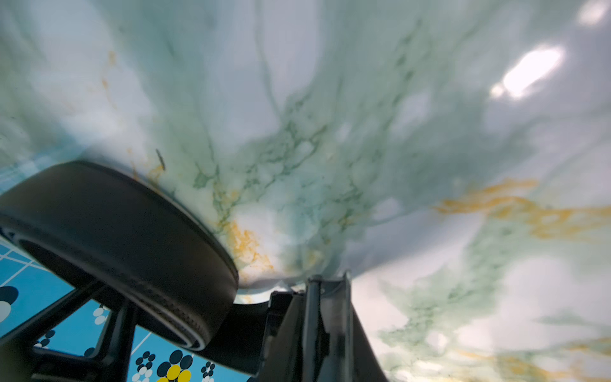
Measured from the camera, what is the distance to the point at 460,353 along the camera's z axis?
0.113 m

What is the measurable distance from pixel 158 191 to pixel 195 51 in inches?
2.92

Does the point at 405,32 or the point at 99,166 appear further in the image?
the point at 99,166

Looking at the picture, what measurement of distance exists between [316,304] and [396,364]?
12.4 centimetres

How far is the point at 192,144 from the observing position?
0.078 meters

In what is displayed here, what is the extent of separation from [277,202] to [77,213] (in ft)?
0.255

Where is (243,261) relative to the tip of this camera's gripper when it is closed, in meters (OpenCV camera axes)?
(-0.044, -0.010, 0.030)

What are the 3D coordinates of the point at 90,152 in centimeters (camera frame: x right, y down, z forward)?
(-11.0, -1.6, 10.3)

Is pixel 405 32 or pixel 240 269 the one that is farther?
pixel 240 269

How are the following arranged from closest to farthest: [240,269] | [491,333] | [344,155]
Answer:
[344,155] < [491,333] < [240,269]

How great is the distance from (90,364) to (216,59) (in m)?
0.185

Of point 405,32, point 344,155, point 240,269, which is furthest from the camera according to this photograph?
point 240,269

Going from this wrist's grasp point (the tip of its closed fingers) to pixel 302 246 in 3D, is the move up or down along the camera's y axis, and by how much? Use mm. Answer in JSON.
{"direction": "up", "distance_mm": 26}

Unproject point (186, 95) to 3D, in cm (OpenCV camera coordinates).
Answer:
(-4.1, -2.7, 6.6)

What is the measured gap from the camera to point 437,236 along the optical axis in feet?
0.231

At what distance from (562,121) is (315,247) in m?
0.080

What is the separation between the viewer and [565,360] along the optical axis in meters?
0.090

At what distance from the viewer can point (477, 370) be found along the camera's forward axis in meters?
0.119

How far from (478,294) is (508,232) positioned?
0.108ft

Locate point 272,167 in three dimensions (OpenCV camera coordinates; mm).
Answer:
(-15, -6, 74)

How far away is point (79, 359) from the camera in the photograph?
127mm

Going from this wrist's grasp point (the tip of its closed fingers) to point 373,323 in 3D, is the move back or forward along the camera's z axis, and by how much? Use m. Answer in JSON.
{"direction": "forward", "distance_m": 0.028}

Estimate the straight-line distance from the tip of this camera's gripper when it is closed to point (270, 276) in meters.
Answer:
0.042

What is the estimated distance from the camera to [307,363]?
64 mm

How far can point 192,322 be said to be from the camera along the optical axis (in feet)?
0.323

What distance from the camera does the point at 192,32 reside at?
54 mm

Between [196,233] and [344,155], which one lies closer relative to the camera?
[344,155]
